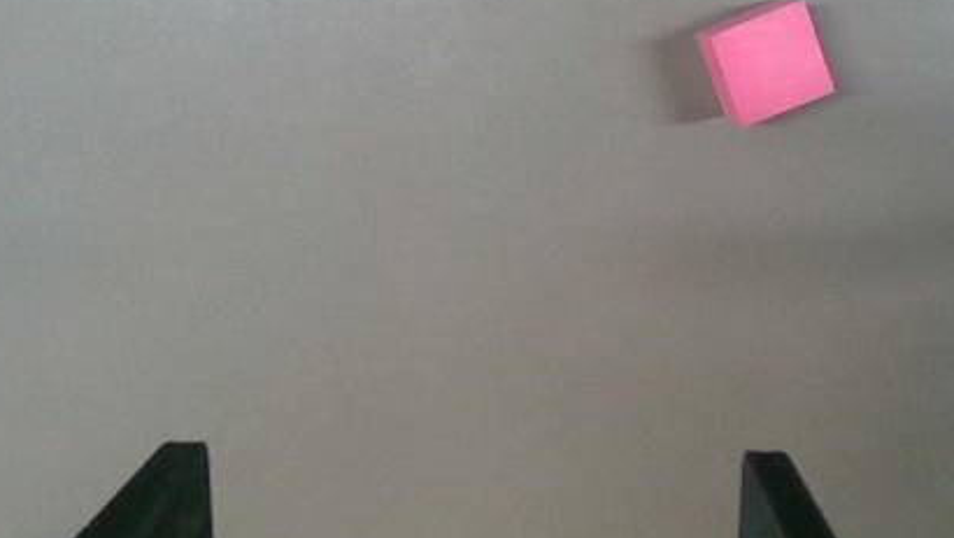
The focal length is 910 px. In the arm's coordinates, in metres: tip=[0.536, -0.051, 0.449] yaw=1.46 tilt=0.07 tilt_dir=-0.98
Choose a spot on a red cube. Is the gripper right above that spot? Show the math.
Red cube: pixel (764, 61)
Where the gripper would land: (552, 165)
Error right in the picture ~ 0.129 m
Error up in the picture ~ 0.069 m
Picture right, in the arm's axes = (cos(yaw), sin(yaw)) = (cos(1.46), sin(1.46)) = (0.111, 0.994)
Picture up, in the arm's axes = (-sin(yaw), cos(yaw)) = (-0.994, 0.111)
Move = error right * picture right + error up * picture up = 0.129 * (0.111, 0.994) + 0.069 * (-0.994, 0.111) = (-0.054, 0.136) m
New position = tip + move = (0.536, -0.051) + (-0.054, 0.136) = (0.482, 0.085) m
Length of the move = sqrt((-0.054)**2 + 0.136**2) = 0.146 m
Lined up (within 0.02 m)? 0.146 >= 0.02, so no
